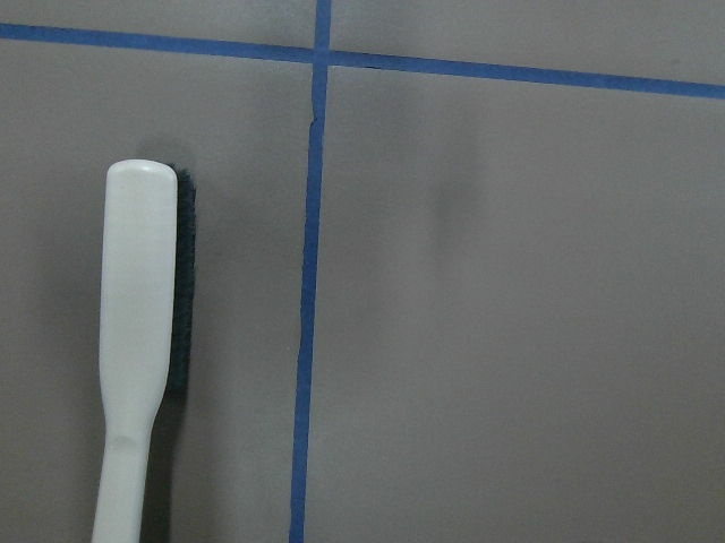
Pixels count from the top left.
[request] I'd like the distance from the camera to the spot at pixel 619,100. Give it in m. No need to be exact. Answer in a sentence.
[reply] The spot at pixel 619,100 has a depth from the camera of 0.38 meters.
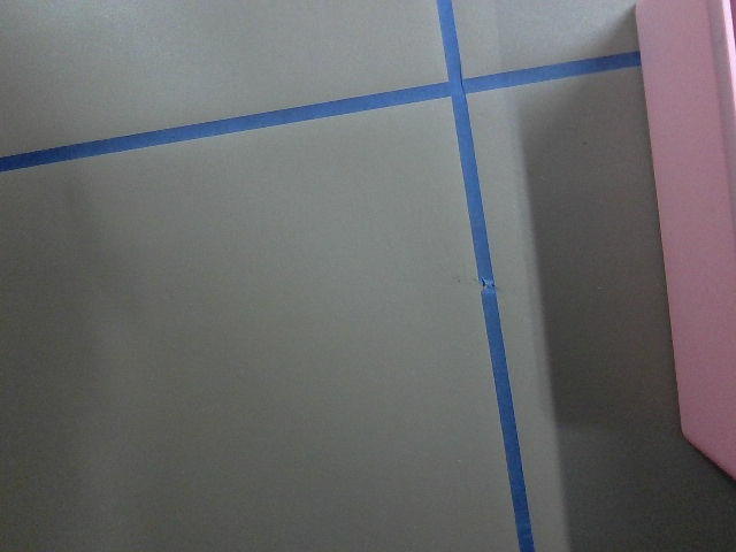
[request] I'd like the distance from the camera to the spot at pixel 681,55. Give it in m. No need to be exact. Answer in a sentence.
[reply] The spot at pixel 681,55 has a depth from the camera of 0.30 meters.
